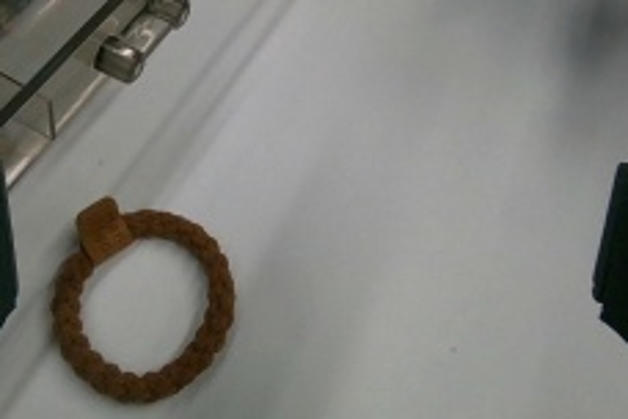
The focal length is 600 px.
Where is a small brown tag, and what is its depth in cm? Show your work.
Pixel: (106, 235)
Opposite edges: (88, 207), (115, 252)
Size in the image = √((115 − 88)² + (252 − 207)²) = 52 px
Actual size ≈ 1.6 cm
Distance from the camera = focal length × actual size / size in the image = 600 × 1.6 / 52 = 18.5 cm
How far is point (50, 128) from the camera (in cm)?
15.6
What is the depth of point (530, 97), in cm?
24.8
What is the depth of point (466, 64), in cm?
25.3
